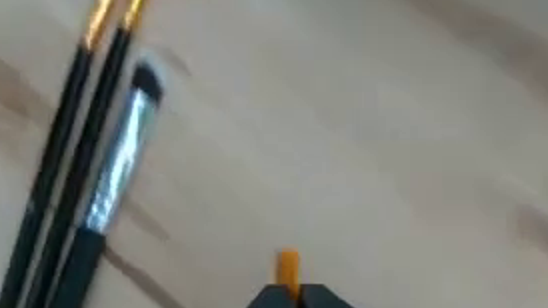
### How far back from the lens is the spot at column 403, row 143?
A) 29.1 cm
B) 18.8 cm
B

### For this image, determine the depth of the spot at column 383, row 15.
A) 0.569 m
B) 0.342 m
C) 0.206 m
C

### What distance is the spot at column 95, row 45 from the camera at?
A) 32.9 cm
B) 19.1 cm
B

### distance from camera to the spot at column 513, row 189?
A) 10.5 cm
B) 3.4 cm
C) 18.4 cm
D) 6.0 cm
C

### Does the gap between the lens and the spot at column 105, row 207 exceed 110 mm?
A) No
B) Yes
B

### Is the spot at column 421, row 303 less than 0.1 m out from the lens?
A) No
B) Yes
A

